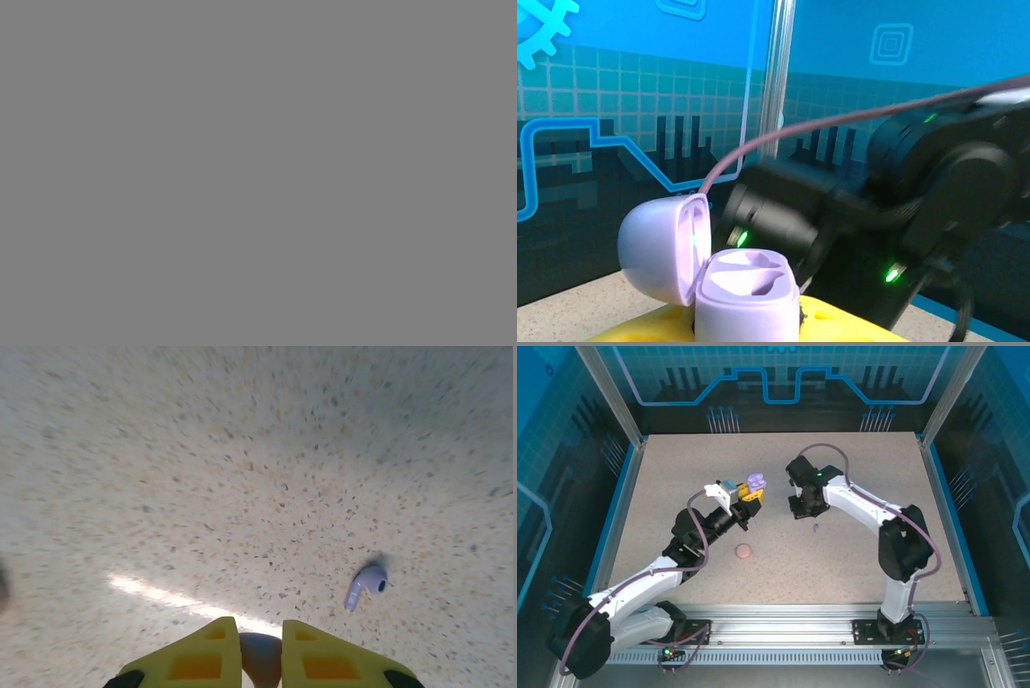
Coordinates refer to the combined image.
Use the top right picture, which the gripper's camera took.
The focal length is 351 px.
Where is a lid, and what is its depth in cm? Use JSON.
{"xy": [663, 249], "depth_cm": 6.4}
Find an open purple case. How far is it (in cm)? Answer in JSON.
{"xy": [747, 322], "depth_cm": 5.7}
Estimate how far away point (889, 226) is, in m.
0.17
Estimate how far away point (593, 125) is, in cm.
57.2
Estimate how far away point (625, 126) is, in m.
0.61
